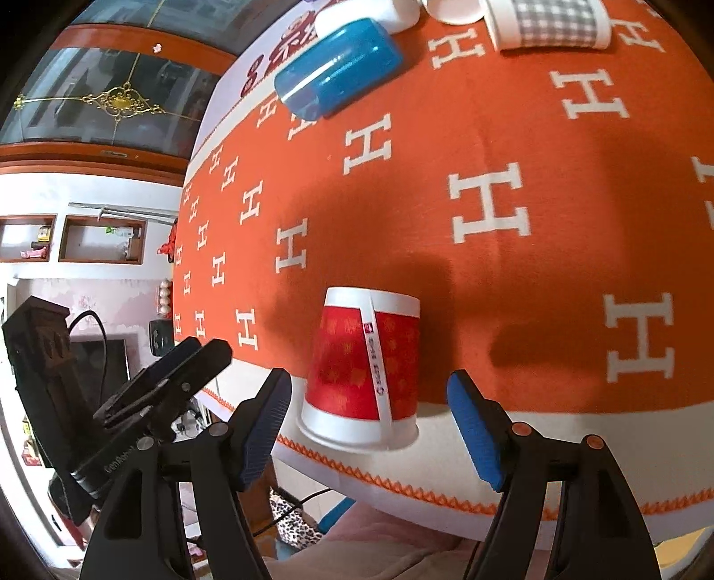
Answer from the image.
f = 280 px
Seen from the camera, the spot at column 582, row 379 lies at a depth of 110 mm.
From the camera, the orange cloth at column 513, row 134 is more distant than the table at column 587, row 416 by 23 mm.
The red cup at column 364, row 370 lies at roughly 128 mm from the camera.
